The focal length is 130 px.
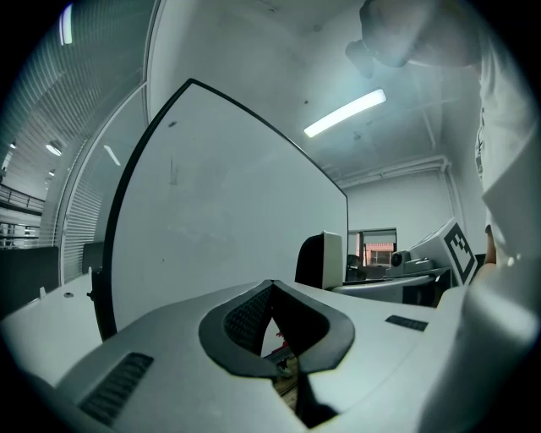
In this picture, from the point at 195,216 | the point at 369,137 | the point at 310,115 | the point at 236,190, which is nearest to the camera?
the point at 195,216

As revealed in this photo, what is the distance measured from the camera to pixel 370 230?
228.5 centimetres

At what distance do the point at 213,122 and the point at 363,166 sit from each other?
2.85 meters

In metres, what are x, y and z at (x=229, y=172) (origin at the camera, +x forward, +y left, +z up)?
(0.322, 0.110, 0.120)

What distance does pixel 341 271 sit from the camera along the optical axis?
0.338 feet

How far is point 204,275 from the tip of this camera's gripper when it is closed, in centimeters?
22.5

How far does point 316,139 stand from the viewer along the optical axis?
2057 millimetres

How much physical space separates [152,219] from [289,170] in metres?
0.47

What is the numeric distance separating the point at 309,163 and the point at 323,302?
25.71 inches

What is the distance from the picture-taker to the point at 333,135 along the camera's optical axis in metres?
1.80

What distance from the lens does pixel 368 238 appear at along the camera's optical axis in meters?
2.38

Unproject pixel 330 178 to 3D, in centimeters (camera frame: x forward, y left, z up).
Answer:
(76.5, -38.6, 24.8)

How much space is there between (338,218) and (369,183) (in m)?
2.48

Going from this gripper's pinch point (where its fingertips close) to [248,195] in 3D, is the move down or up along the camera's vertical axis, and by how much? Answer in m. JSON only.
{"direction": "up", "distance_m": 0.113}

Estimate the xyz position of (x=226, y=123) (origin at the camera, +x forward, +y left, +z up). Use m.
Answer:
(0.324, 0.131, 0.282)

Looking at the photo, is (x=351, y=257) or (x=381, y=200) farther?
(x=381, y=200)

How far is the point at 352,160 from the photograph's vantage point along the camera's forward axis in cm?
211.4

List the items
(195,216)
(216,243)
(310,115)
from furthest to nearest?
1. (310,115)
2. (216,243)
3. (195,216)

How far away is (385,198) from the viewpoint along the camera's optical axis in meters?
2.09

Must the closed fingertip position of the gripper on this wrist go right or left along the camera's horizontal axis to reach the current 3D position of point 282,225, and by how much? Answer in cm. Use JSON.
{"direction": "right", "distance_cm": 3.4}

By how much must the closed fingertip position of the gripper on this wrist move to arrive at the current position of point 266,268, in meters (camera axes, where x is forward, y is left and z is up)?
(0.257, 0.019, -0.101)

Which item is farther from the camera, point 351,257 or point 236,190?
point 351,257

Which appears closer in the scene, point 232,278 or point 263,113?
point 232,278

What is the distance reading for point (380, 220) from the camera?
2.14 m

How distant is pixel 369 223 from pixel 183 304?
122.77 inches

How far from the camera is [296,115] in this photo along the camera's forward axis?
208.4 cm

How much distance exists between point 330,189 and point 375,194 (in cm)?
241.6
